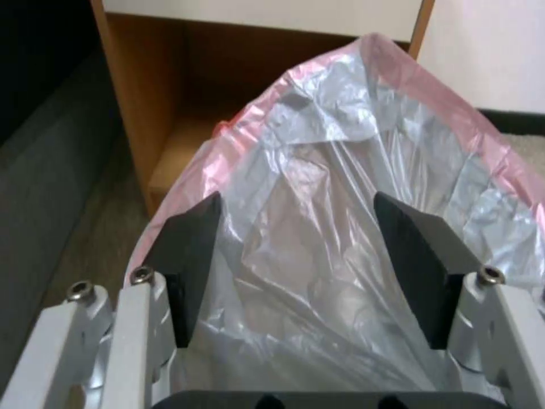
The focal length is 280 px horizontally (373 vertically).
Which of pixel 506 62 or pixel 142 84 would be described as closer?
pixel 142 84

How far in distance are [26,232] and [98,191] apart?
0.529 feet

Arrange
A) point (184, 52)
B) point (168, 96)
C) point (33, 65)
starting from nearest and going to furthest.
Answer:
point (33, 65), point (168, 96), point (184, 52)

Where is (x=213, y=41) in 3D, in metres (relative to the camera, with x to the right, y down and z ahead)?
(-0.134, -0.276, 0.633)

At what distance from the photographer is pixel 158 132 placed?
0.506 m

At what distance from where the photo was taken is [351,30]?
0.321 metres

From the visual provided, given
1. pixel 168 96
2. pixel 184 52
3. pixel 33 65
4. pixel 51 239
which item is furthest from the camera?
pixel 184 52

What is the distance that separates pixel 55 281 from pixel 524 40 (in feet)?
3.337

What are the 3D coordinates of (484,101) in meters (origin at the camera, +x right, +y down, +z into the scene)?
(0.548, -0.196, 0.713)

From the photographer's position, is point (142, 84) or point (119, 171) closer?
point (142, 84)

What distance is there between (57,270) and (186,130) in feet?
0.944

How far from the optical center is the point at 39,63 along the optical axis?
0.380 meters

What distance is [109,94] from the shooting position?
0.589m

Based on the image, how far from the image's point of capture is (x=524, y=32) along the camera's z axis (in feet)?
2.043

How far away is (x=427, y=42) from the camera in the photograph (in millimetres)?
647

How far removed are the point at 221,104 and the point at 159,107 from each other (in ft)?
0.520

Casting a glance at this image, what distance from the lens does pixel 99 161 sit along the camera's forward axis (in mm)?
560

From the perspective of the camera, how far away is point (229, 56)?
649 mm

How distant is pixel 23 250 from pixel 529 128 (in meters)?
1.118

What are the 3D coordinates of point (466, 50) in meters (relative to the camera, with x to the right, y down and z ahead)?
(0.457, -0.269, 0.649)

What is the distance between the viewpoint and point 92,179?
0.542 metres

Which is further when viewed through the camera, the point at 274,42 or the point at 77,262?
the point at 274,42

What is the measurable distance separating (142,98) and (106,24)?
11.4 centimetres
